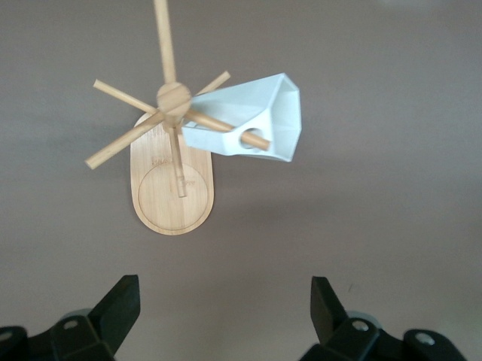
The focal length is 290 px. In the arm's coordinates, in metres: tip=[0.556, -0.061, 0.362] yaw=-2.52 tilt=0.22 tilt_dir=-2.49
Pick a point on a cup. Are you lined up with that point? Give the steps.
Cup: pixel (260, 113)
Where the gripper would land: (193, 203)
Offset right in the picture ~ 0.045 m
Offset up in the picture ~ 0.115 m
Picture right, in the arm's axes = (cos(yaw), sin(yaw)) = (cos(-2.52), sin(-2.52)) = (-0.813, -0.582)
Picture up, in the arm's axes = (-sin(yaw), cos(yaw)) = (0.582, -0.813)
Move = offset right * picture right + offset up * picture up = 0.045 * (-0.813, -0.582) + 0.115 * (0.582, -0.813) = (0.030, -0.120) m
Target = tip + move = (0.556, -0.061) + (0.030, -0.120) = (0.586, -0.181) m
Length of the move = sqrt(0.030**2 + (-0.120)**2) = 0.124 m
Lined up (within 0.02 m)? 0.124 >= 0.02, so no
